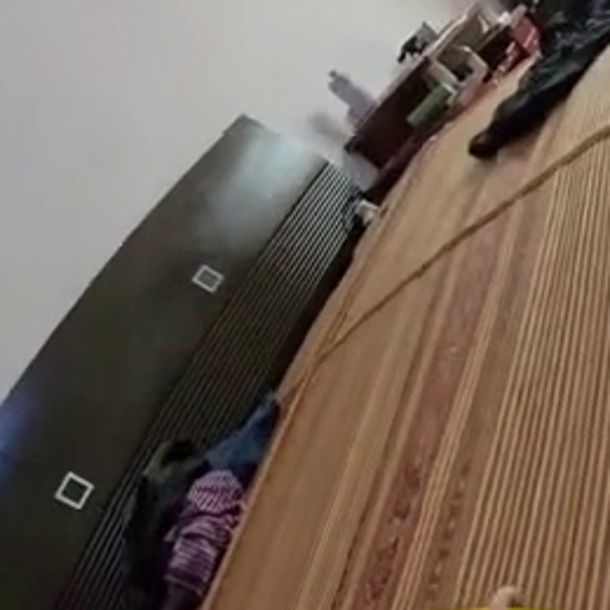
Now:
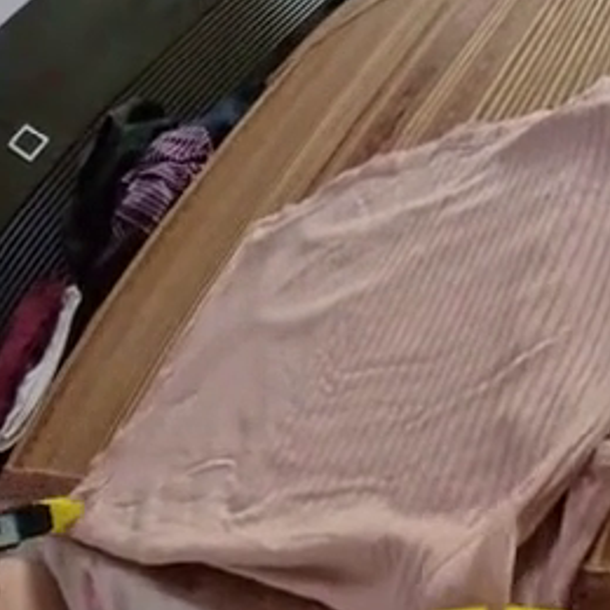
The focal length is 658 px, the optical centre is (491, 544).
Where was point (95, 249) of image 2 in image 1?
[156, 602]
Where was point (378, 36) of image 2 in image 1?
[367, 385]
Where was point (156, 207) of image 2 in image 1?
[203, 568]
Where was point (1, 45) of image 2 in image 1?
[28, 395]
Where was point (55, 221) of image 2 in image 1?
[116, 562]
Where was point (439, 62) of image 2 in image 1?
[421, 467]
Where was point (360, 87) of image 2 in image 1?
[357, 474]
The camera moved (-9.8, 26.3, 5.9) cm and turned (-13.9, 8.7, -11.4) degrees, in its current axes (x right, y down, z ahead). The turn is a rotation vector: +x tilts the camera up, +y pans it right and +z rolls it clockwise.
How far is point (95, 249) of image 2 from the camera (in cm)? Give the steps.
In image 1: (156, 602)
Lens distortion: too large to triangulate
Estimated depth ≈ 117.8 cm
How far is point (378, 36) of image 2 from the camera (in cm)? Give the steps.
In image 1: (367, 385)
Lens distortion: too large to triangulate
Estimated depth ≈ 89.1 cm
